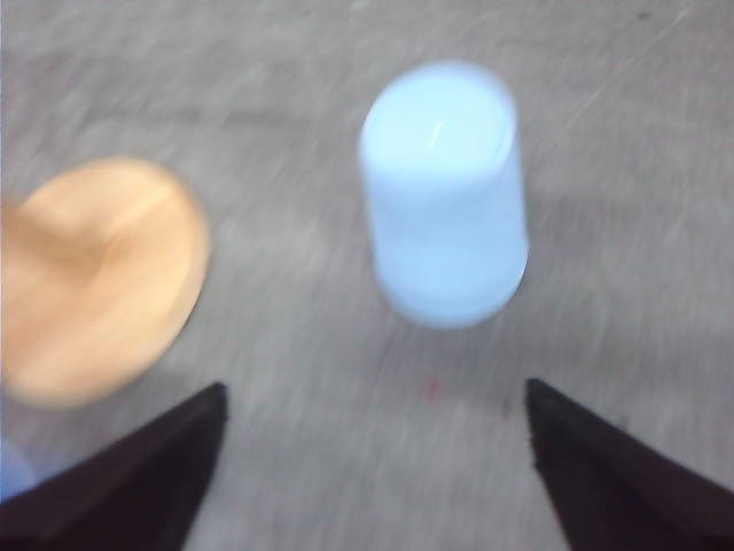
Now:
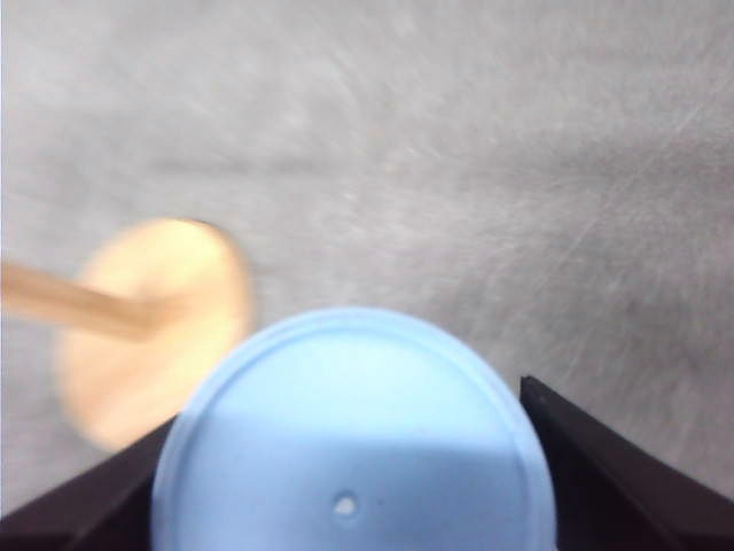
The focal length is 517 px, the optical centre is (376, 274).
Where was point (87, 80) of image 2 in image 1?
out of view
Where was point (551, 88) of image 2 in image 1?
[486, 67]
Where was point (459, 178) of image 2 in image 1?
hidden
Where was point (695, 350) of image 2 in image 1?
[606, 268]
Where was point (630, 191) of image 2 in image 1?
[552, 150]
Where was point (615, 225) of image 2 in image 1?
[542, 176]
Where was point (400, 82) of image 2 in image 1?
[352, 50]
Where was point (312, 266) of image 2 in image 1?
[271, 210]
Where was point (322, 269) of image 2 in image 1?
[282, 212]
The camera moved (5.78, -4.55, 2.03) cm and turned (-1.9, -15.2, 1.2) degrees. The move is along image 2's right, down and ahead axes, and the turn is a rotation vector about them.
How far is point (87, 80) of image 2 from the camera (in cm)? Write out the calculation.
In image 1: out of view, so can't triangulate
Depth by eye ≈ 47.5 cm
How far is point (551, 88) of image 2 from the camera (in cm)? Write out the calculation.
In image 1: (486, 67)
Lens distortion: small
Corrected for the turn = (486, 67) rotated by (1.9, 15.2, -1.2) degrees = (640, 21)
Disparity in x = 640 - 551 = 89 px
Pixels from centre = 640 - 376 = 264 px
Depth = (focal length * move right - pixels from centre * move ahead) / disparity = (517 * 5.78 - 264 * 2.03) / 89 = (2988.26 - 535.92) / 89 = 2452.34 / 89 = 27.6 cm
